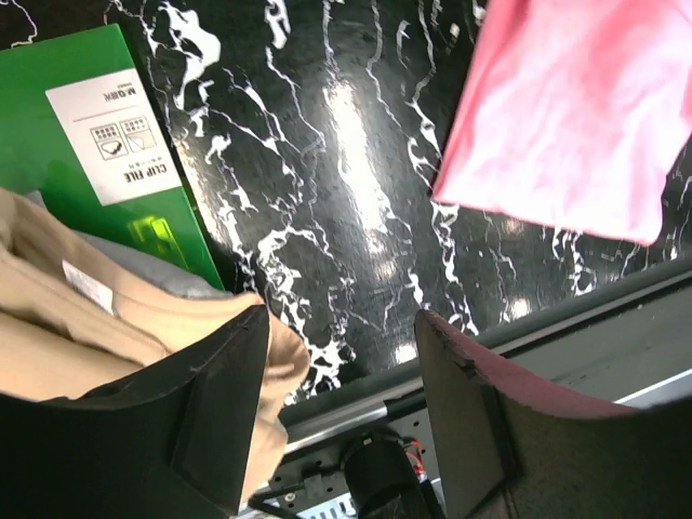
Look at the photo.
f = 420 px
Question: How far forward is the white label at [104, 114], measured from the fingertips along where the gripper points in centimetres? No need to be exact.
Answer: 14

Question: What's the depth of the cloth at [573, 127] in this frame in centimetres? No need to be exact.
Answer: 33

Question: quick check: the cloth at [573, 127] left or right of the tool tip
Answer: right

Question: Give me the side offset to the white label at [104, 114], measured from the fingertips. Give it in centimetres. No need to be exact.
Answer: left 14

